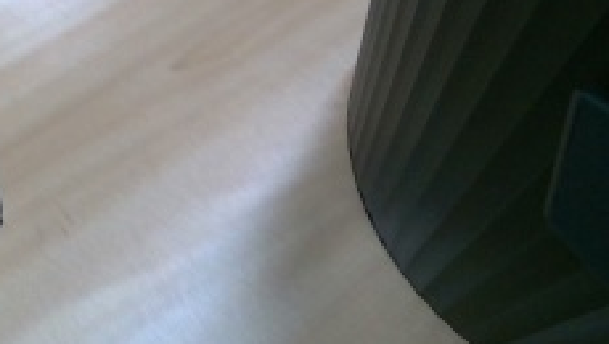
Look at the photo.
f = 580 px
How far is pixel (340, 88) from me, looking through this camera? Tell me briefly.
Depth: 240 millimetres.
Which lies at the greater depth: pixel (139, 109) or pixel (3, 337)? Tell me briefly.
I think pixel (139, 109).
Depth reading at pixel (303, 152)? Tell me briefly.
Maybe 224 millimetres.
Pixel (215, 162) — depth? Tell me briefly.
I'd say 217 millimetres.
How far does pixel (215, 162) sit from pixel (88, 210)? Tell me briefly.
That's roughly 50 millimetres.
